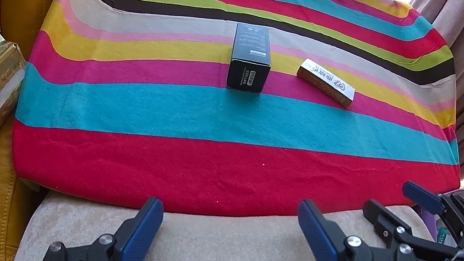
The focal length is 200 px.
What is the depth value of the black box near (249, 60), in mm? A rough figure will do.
about 171mm
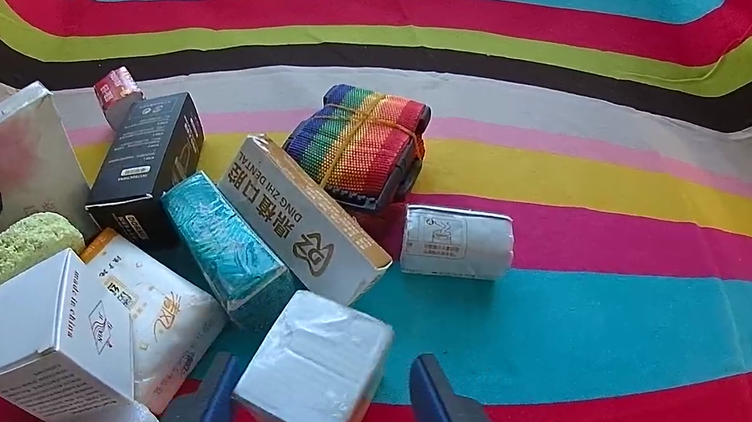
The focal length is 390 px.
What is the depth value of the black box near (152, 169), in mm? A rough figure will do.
about 167mm
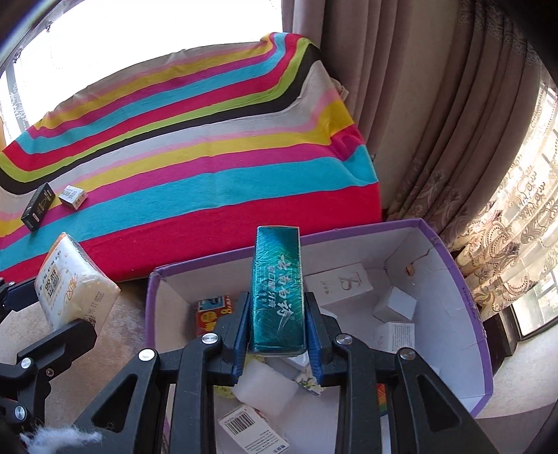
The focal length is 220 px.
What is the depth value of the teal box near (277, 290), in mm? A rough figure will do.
about 101mm
